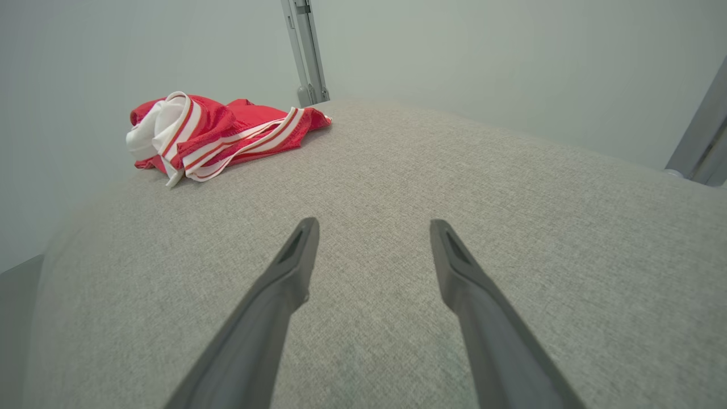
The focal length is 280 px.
Which one is more in the foreground, pixel <234, 60> or pixel <145, 136>?
Pixel <145, 136>.
Is pixel <239, 254> at less than 0.11m from the camera? Reply YES or NO.
NO.
If I'm looking through this camera, how far away is pixel <560, 338>, in m?
About 0.128m.
How far does pixel <309, 260> sit from pixel <239, 254>, in m?
About 0.135m.
How far does pixel <673, 120> lie from the point of view of this shot, in m?
About 0.399m.
Can you measure pixel <113, 125> to pixel <560, 338>, in m?
About 0.965m.
Could you work out the distance between pixel <234, 60> and pixel <145, 136>, in m?
About 0.643m.
Let me know how far beyond pixel <309, 260> pixel <113, 125> sits along the viewing direction. (Unit: m)
About 0.605m.
